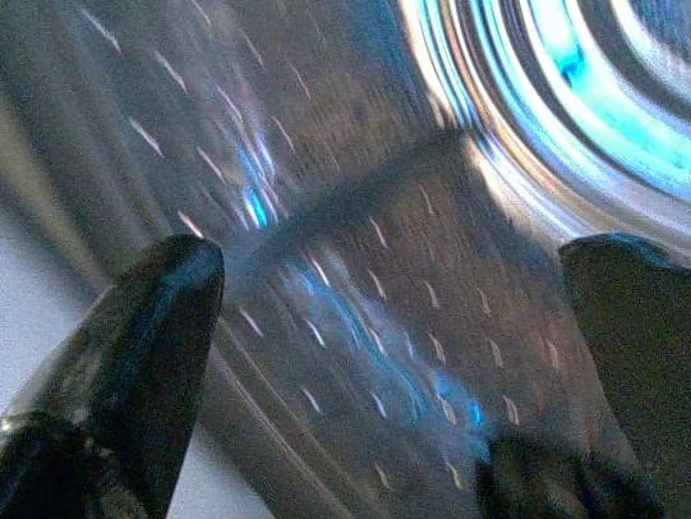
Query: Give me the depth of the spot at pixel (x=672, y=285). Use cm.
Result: 7.3
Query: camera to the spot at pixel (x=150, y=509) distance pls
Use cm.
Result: 6.5
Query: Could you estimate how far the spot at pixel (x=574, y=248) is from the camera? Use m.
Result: 0.100
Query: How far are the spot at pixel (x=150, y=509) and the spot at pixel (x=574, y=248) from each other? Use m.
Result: 0.083
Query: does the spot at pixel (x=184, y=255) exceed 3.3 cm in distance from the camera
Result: yep
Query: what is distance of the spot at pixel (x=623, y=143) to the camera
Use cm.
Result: 49.5
